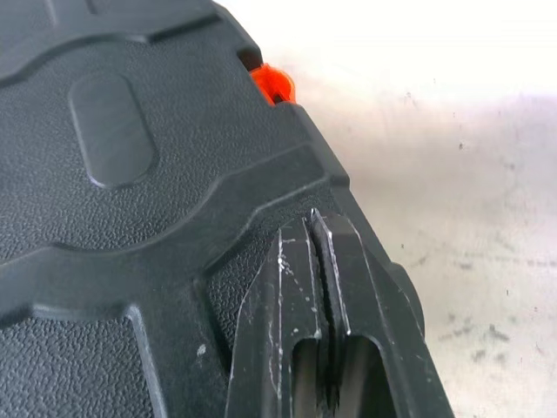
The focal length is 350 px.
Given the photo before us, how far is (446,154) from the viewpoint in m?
0.164

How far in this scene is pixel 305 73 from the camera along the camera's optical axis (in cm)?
18.8

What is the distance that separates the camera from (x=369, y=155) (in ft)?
0.530

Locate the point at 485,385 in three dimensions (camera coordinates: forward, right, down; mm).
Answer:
(117, 71, 61)

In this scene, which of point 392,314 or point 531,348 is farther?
point 531,348

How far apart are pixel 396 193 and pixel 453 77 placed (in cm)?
8.9

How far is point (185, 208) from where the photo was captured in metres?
0.105

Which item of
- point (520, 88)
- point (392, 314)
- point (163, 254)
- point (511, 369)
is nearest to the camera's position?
point (392, 314)

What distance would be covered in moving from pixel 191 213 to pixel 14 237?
0.172ft

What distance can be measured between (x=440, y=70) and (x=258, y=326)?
0.624 feet

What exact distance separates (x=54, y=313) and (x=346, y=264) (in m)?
0.074

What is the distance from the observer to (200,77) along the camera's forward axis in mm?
143

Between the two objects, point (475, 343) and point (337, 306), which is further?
point (475, 343)

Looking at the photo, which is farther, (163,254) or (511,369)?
(511,369)

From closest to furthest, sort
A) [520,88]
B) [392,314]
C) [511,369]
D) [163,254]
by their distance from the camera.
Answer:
[392,314] → [163,254] → [511,369] → [520,88]

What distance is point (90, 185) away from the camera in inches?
4.37

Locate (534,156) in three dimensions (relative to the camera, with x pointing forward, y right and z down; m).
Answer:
(0.165, 0.124, -0.026)

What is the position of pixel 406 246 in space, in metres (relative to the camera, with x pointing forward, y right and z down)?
(0.141, 0.052, 0.015)

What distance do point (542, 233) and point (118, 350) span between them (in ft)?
0.543

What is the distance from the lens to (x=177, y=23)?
15.6cm

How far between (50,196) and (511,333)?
0.548 feet

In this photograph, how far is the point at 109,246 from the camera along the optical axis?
0.321 ft

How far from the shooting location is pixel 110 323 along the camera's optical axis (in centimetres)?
8.5
